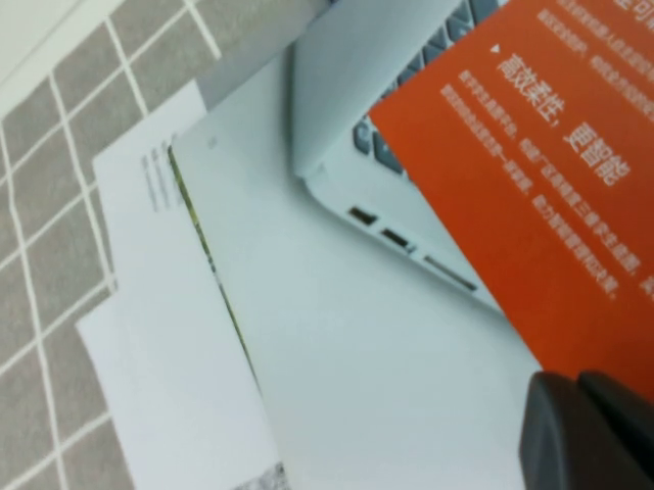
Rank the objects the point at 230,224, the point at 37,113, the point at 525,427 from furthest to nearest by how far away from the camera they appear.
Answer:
1. the point at 37,113
2. the point at 230,224
3. the point at 525,427

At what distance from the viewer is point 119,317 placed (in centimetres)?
21.5

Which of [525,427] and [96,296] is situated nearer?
[525,427]

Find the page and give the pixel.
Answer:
[409, 337]

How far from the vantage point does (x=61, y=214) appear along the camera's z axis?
0.255m

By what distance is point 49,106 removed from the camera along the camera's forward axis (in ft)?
0.947

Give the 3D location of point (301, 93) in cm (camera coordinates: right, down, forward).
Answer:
(-0.8, -5.4, 20.3)

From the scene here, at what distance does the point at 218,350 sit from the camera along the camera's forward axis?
0.607ft

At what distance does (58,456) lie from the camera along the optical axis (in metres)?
0.209

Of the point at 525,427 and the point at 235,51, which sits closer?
the point at 525,427

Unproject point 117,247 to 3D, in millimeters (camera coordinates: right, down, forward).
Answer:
(-77, -4, 228)

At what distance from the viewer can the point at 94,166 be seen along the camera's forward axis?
0.833 ft

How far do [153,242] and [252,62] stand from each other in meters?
0.073

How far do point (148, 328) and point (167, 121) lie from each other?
0.082 m

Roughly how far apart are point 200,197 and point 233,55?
0.197 ft

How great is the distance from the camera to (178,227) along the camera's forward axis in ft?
0.692

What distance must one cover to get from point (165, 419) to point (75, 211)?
4.17 inches

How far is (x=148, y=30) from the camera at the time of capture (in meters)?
0.270
